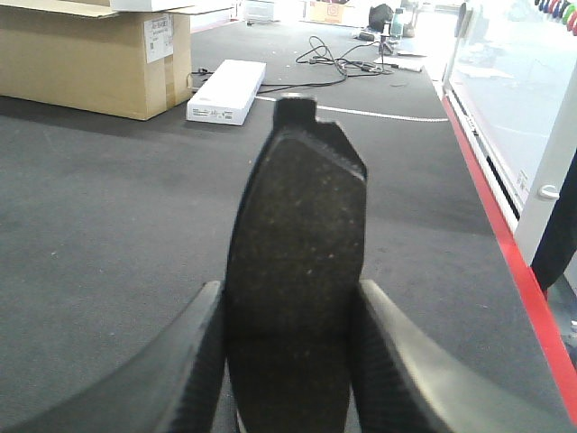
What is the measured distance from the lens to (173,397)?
7.0 cm

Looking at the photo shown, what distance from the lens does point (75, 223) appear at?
65.7 centimetres

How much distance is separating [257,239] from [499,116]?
102.9cm

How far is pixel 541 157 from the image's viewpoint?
715mm

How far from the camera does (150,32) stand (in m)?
1.02

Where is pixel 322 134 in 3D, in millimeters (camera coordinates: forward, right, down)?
(112, 9, -17)

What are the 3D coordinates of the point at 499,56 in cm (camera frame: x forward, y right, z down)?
(109.7, 51.9, -35.7)

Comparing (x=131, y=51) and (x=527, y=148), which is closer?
(x=527, y=148)

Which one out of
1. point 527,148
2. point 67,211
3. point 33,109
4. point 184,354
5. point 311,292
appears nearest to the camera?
point 184,354

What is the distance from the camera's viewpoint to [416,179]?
0.90 meters

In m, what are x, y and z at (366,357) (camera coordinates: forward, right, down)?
(0.102, 0.018, 0.036)

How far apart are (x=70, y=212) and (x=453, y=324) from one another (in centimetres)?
56.2

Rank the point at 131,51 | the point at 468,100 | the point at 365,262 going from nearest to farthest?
the point at 365,262 < the point at 131,51 < the point at 468,100

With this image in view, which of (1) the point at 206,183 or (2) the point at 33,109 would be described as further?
(2) the point at 33,109

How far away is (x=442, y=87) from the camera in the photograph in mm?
1725

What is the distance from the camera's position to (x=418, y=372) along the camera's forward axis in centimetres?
7.8

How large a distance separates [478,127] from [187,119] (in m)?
0.75

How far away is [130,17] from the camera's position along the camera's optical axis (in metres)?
0.97

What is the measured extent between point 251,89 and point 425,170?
1.809 ft

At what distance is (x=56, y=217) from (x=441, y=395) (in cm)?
69.9

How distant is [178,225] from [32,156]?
38.4cm

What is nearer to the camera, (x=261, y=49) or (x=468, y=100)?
(x=468, y=100)

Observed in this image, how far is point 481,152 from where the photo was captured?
1.09 m
